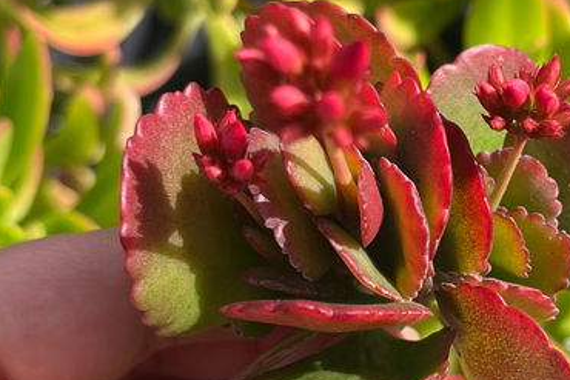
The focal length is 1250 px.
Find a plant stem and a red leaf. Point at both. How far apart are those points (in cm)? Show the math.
Plant stem: pixel (507, 171), depth ≈ 18.4 cm
Red leaf: pixel (327, 314), depth ≈ 16.7 cm
Difference in the image plane ≈ 3.3 cm
Depth difference = 18.4 - 16.7 = 1.7 cm
Distance = sqrt(difference in the image plane^2 + depth difference^2) = sqrt(3.3^2 + 1.7^2) = 3.7 cm
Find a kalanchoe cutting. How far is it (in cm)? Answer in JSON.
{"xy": [395, 219], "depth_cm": 18.2}
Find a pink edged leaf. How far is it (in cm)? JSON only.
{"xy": [179, 223], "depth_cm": 18.6}
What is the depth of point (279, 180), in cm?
18.2
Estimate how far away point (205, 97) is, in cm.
19.1
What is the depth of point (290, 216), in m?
0.181
